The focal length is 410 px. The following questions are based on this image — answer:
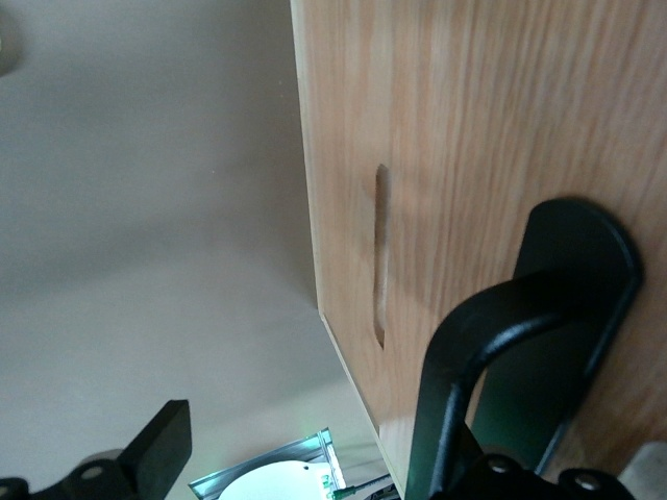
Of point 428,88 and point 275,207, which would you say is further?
point 275,207

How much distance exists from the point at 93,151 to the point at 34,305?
0.478 ft

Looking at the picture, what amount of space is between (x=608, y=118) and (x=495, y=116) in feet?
0.119

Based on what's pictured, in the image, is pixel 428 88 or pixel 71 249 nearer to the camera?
pixel 428 88

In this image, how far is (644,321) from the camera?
0.089 metres

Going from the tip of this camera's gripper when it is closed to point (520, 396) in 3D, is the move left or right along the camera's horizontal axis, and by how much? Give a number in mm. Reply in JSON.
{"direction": "right", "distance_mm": 71}

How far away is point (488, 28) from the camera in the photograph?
0.114 metres

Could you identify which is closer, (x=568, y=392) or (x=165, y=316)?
(x=568, y=392)

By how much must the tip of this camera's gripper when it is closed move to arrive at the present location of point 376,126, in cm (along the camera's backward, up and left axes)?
(-3.6, 11.6, -3.2)

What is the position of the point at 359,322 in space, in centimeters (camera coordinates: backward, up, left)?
(-30.3, -5.0, -1.7)

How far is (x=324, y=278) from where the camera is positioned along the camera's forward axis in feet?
1.250

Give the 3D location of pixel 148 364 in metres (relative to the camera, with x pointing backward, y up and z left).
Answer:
(-0.403, -0.108, 0.188)

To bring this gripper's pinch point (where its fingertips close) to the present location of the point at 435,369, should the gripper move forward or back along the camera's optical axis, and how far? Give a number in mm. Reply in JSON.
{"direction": "back", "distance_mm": 56}

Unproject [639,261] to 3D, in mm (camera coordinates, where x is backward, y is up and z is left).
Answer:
(-87, -1, -65)

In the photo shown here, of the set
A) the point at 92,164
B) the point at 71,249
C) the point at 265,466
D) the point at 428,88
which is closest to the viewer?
the point at 428,88

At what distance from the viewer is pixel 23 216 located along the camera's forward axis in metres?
0.291

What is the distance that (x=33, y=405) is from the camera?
38.4cm

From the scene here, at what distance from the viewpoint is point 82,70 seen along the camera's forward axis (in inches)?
10.12

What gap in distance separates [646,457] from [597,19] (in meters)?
0.100

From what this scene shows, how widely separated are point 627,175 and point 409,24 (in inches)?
4.09

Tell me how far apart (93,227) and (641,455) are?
0.347 m

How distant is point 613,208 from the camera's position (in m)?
0.090

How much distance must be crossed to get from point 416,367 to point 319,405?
35.5 cm

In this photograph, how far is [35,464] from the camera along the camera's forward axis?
0.425 metres

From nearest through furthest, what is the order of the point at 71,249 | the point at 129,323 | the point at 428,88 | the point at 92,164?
the point at 428,88
the point at 92,164
the point at 71,249
the point at 129,323

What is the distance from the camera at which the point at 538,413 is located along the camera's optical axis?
12.2 centimetres

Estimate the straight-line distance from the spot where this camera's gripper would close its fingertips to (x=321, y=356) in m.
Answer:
0.329
